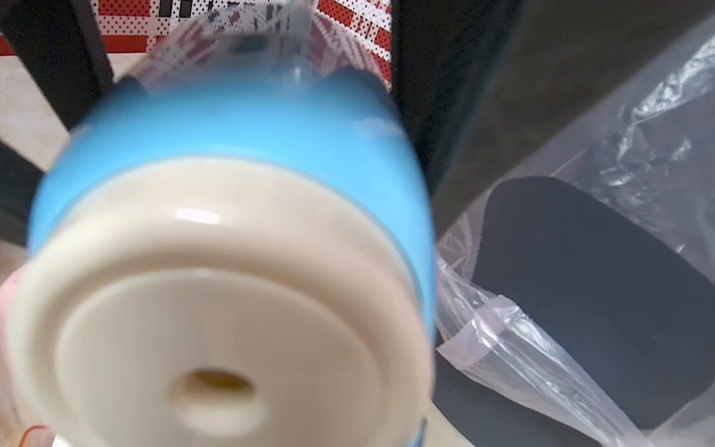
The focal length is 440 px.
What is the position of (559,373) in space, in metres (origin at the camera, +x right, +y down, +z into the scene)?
(0.088, 0.064, 0.215)

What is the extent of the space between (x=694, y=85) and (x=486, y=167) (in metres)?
0.129

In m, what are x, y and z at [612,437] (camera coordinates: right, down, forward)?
(0.108, 0.088, 0.211)

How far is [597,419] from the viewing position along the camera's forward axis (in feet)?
0.695

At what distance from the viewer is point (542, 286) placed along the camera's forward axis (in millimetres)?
210

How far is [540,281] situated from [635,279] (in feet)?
0.111

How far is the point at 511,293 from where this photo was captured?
22.1cm

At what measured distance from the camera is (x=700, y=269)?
172 mm

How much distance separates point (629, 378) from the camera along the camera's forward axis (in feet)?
0.674

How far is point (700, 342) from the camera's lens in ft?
0.600

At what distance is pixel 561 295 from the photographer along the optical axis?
0.208 metres

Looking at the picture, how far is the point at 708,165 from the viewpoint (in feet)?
0.527

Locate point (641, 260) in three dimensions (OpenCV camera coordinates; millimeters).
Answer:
(99, 14, 181)

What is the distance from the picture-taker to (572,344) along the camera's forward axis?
21.4cm

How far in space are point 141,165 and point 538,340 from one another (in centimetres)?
21.3
